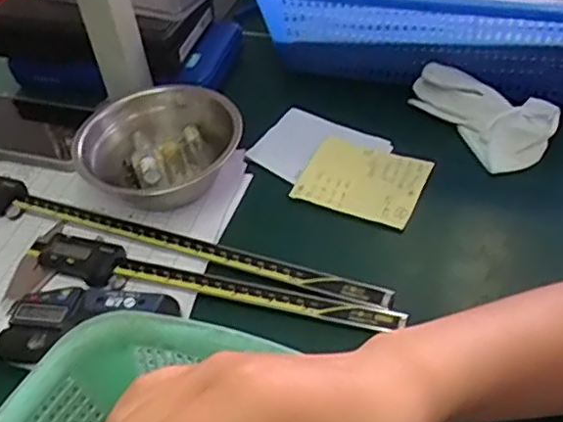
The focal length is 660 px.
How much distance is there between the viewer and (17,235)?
20.00 inches

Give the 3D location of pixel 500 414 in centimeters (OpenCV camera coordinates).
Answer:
(9.9, 9.2, 29.4)

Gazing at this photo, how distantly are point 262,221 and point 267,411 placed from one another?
35.1 centimetres

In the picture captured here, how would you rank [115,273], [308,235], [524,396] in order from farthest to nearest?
[308,235] → [115,273] → [524,396]

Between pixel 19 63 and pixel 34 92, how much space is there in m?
0.03

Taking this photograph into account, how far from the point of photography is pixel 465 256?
1.555 feet

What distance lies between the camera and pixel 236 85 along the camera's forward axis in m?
0.69

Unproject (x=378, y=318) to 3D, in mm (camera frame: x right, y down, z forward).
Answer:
(63, 70, 426)

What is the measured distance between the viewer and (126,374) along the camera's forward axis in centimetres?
37.6

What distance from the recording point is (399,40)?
0.54 m

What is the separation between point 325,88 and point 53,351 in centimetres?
35.9

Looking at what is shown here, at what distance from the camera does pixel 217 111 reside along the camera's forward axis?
52.6 cm

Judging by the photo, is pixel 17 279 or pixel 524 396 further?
pixel 17 279

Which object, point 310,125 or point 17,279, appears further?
point 310,125

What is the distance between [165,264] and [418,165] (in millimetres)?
210

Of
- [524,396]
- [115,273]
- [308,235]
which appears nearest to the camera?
[524,396]

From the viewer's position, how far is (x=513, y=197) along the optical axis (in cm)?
50.9

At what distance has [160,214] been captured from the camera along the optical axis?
0.52m

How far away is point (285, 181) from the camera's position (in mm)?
528

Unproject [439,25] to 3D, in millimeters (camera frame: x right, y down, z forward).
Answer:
(123, -144, 511)

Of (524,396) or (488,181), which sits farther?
(488,181)

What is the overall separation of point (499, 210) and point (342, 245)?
126mm

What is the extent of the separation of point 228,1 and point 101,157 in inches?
9.83
